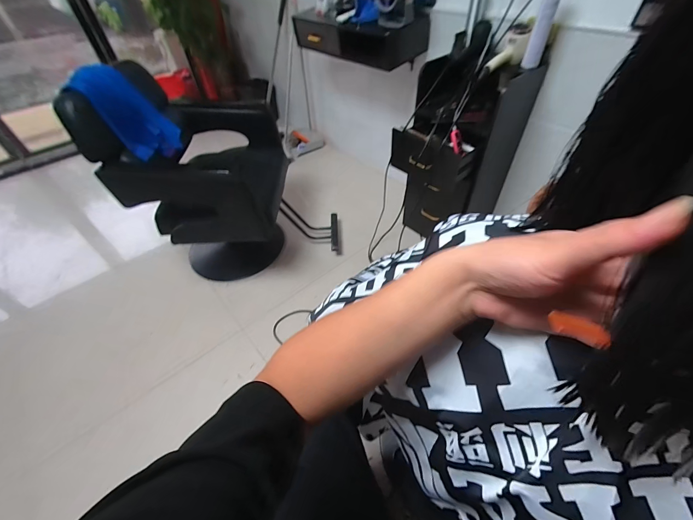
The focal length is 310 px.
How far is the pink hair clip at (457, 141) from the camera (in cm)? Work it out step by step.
Edge pixels: (454, 126), (457, 154)
Real size ≈ 10.7 cm
Apparent size = √((457 − 454)² + (154 − 126)²) = 28 px
Distance from the camera = focal length × real size / apparent size = 310 × 10.7 / 28 = 118.5 cm
